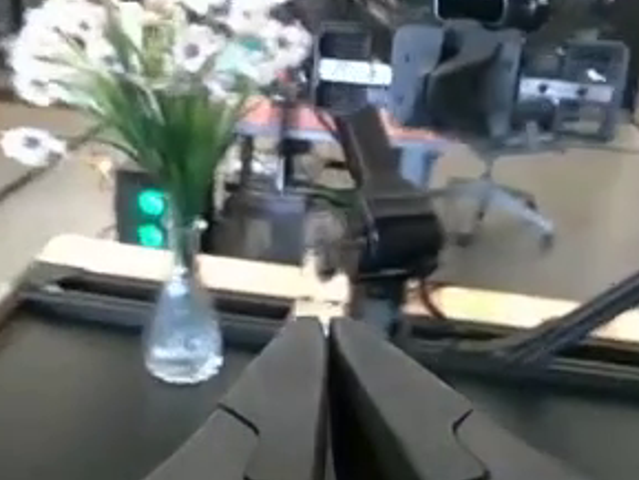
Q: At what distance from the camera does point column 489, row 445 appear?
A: Roughly 6.8 cm.
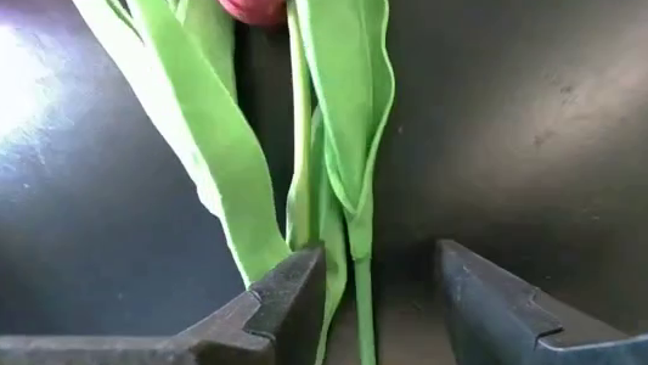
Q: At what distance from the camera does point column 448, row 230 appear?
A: Roughly 11.0 cm.
